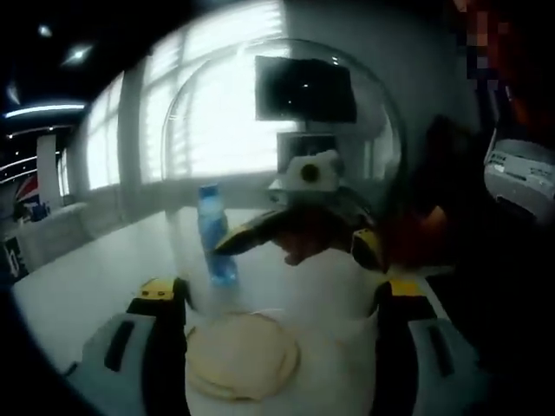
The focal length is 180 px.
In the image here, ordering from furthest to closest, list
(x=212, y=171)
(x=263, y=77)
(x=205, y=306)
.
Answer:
(x=212, y=171) > (x=263, y=77) > (x=205, y=306)

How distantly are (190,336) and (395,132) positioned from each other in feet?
4.600

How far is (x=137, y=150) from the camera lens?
1551 millimetres

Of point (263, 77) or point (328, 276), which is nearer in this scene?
point (328, 276)

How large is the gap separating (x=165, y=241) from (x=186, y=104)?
1.329m

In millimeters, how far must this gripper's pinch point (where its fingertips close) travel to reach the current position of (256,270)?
340

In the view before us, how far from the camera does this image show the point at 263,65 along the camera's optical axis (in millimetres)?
745

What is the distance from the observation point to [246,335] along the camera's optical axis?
0.214 meters

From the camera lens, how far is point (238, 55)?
1.121 metres

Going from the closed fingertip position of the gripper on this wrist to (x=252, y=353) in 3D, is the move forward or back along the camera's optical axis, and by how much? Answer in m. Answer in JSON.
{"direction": "forward", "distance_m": 0.054}

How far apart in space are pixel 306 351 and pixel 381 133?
4.134 feet

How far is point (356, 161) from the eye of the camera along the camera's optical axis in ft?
3.714

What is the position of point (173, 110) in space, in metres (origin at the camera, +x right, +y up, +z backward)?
(-1.024, 0.868, -1.348)

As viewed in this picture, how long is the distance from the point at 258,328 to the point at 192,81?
1814 mm

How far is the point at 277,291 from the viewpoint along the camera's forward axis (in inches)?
13.91

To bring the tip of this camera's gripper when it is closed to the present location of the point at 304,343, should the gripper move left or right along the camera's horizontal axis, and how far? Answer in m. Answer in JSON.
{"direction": "right", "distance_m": 0.036}

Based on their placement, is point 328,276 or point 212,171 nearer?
point 328,276

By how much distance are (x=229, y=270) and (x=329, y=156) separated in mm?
306

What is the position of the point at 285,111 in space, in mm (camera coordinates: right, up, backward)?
(16, 459, -845)

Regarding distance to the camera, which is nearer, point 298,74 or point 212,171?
point 298,74

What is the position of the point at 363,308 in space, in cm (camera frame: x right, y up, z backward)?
(14.3, -18.7, -26.0)

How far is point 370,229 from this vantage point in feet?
0.562

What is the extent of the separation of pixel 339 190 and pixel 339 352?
232mm

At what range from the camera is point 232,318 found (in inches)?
9.71

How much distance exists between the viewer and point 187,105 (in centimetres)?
130.5

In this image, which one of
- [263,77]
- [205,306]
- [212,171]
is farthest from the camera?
[212,171]

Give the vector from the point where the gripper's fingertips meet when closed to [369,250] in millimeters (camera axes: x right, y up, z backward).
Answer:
(79, 9, -20)
